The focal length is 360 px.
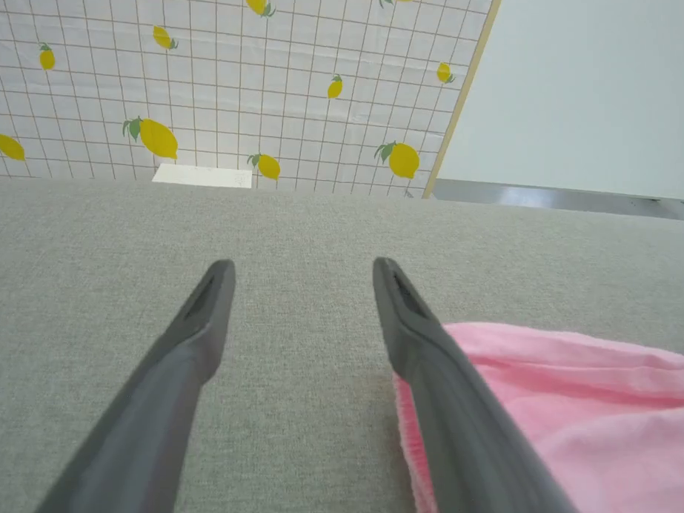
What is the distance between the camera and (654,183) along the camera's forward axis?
1381 millimetres

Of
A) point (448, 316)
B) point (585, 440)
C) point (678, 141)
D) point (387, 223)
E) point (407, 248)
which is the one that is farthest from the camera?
point (678, 141)

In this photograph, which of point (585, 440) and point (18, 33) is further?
point (18, 33)

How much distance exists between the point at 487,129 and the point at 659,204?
832mm

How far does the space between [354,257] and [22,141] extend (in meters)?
0.876

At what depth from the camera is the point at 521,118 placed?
1119mm

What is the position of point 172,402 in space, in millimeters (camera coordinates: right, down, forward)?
(-32, 28, 65)

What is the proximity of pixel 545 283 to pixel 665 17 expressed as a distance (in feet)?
3.847

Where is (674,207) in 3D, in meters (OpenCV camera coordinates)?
(1.238, -0.183, 1.496)

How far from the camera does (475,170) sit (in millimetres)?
1200

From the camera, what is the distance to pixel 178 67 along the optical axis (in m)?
0.693

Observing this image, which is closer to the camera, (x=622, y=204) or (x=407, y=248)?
(x=407, y=248)

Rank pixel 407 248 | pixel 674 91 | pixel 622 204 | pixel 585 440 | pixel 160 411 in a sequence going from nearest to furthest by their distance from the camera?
pixel 160 411
pixel 585 440
pixel 407 248
pixel 674 91
pixel 622 204

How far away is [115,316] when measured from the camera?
0.208 meters

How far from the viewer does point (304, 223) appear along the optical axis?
334mm

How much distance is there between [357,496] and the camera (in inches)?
6.56

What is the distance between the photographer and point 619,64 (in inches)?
42.23

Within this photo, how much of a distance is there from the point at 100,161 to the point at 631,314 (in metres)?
0.960

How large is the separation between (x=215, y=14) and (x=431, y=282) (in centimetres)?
67.8

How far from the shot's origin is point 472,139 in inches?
44.45

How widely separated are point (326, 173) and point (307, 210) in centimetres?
58.1

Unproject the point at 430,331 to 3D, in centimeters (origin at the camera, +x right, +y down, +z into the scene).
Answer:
(2.0, 1.8, 9.1)

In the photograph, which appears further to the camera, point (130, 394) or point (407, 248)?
point (407, 248)
